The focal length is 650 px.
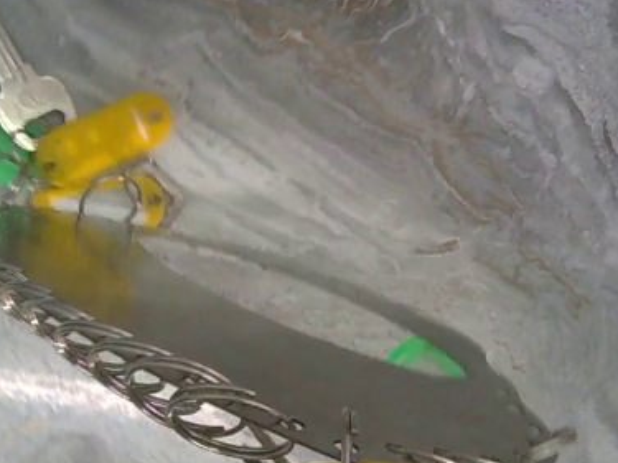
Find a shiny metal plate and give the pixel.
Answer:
(213, 340)

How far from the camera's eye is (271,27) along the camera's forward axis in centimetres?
24.6

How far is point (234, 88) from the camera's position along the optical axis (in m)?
0.245

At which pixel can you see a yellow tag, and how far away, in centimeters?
[106,139], 22.2 centimeters

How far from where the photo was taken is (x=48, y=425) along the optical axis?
0.243 metres

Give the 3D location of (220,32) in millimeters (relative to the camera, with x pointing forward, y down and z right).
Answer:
(239, -72, -32)

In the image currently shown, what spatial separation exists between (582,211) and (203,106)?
0.672ft

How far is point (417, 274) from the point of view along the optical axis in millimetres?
297

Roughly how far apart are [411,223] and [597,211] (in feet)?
0.380

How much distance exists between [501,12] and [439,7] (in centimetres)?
3.4

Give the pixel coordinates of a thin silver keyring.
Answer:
[348,442]

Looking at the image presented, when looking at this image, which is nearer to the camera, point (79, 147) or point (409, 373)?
point (79, 147)

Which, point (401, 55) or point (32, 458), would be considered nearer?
point (32, 458)

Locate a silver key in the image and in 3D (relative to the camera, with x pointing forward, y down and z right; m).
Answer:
(7, 60), at (0.214, -0.055, -0.097)

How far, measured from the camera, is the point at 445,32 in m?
0.276

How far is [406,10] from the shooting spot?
0.267 m

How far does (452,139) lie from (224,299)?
12.3 cm

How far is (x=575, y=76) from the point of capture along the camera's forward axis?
0.310 meters

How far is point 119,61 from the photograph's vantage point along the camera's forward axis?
0.227 meters

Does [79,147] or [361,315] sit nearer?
[79,147]

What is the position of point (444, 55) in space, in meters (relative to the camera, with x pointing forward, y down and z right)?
(0.278, -0.076, 0.058)
